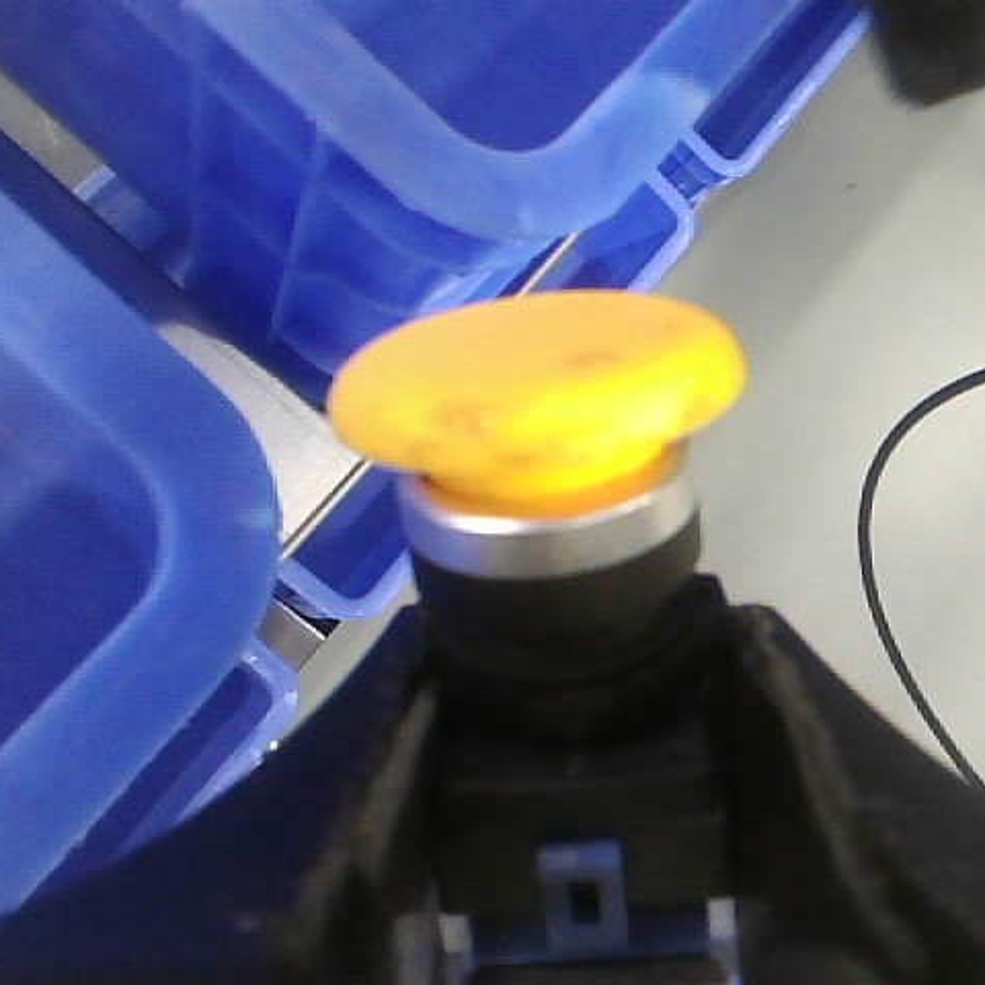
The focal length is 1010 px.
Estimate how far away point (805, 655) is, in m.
0.100
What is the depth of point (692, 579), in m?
0.108
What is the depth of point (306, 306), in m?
0.254
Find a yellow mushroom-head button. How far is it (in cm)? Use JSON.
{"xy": [538, 399], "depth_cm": 9.2}
